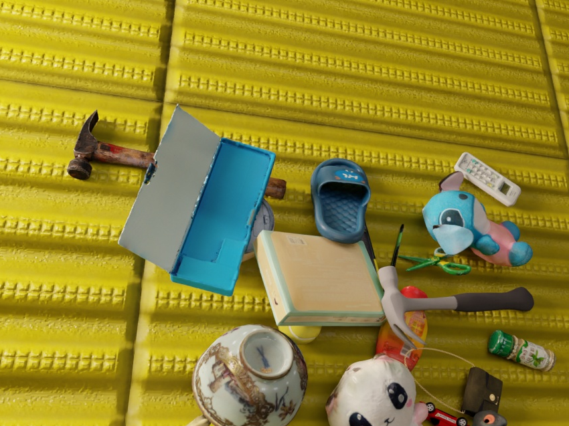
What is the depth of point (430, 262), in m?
1.03
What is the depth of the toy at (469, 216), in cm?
106.8
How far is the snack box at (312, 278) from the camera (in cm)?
92.0
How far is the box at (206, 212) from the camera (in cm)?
89.1
